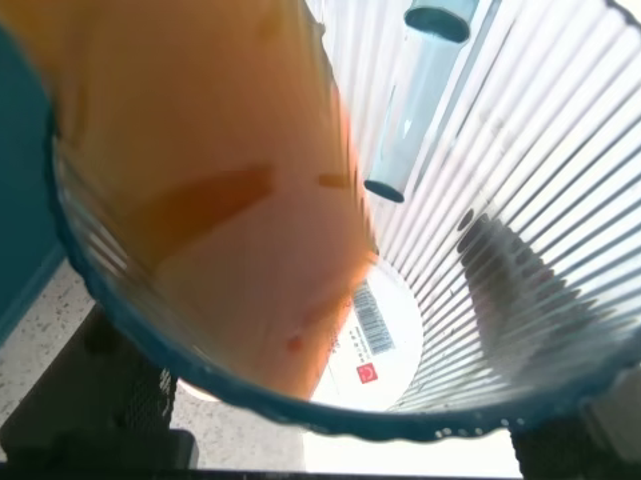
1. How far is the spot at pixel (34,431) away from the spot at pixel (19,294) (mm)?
approximately 63 mm
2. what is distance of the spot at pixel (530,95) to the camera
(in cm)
approximately 11.5 cm
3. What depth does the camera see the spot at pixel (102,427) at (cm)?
approximately 6.4 cm
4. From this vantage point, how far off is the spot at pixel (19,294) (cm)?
approximately 11.1 cm
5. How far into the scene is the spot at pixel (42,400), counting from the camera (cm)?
approximately 6.7 cm
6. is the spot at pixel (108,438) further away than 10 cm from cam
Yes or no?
no
